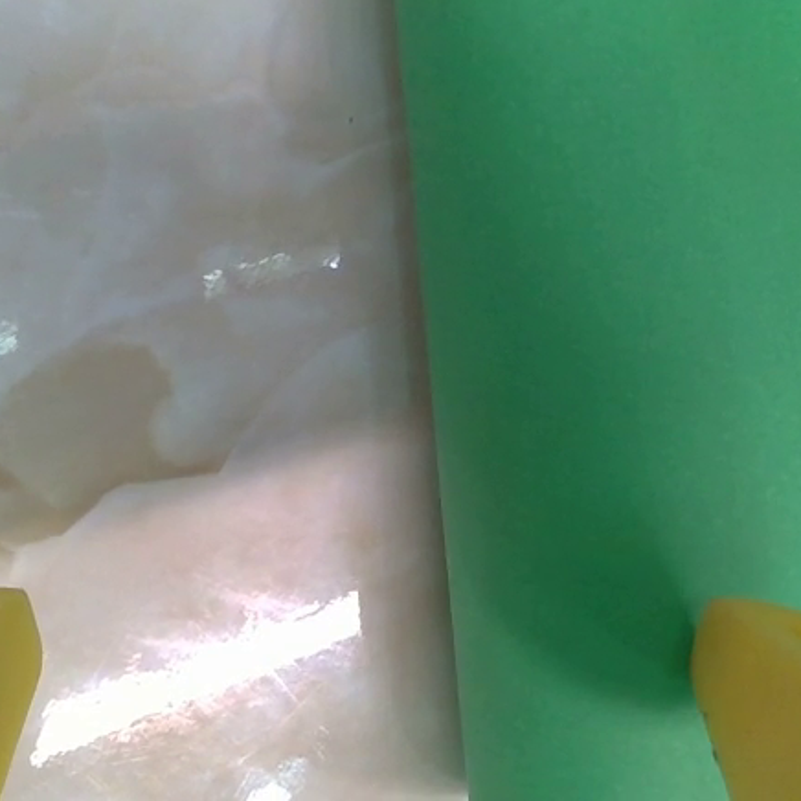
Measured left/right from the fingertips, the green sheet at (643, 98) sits 0.040 m to the right.
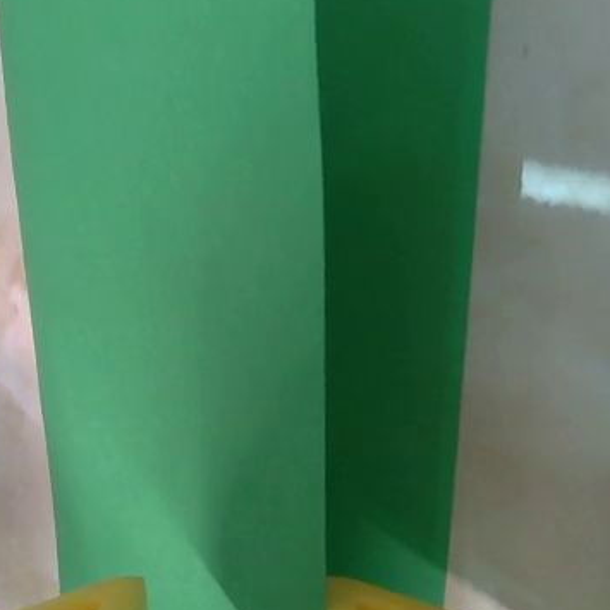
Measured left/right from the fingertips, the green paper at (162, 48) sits 0.009 m to the left.
